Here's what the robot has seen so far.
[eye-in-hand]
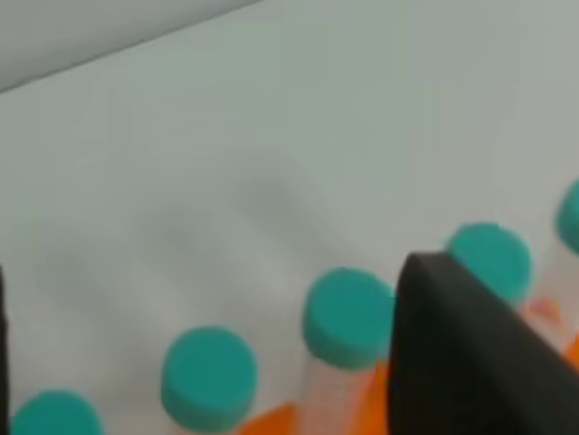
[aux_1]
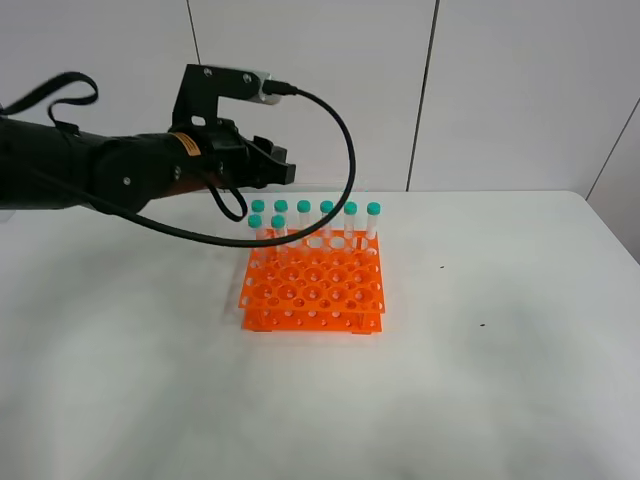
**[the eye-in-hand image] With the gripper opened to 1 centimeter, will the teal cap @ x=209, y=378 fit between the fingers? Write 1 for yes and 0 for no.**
0

